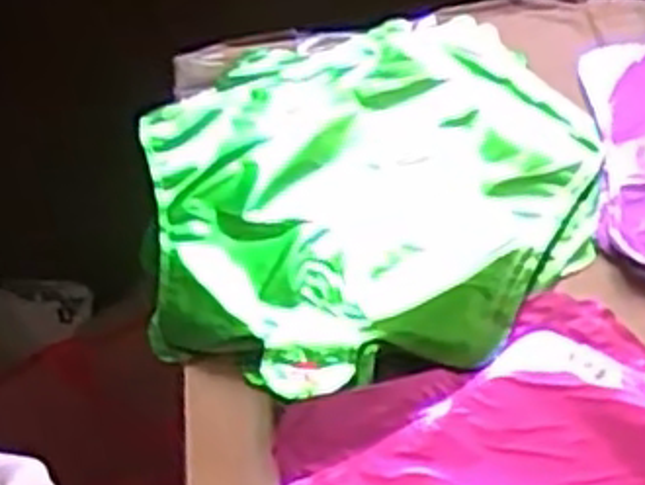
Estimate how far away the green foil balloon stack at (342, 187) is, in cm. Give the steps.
Edge pixels: (154, 202), (599, 202)
True size ≈ 23.5 cm
Size in the image = 599 - 154 = 445 px
Focal length ≈ 1140 px
Depth = focal length · true size / size in the image = 1140 · 23.5 / 445 = 60.2 cm
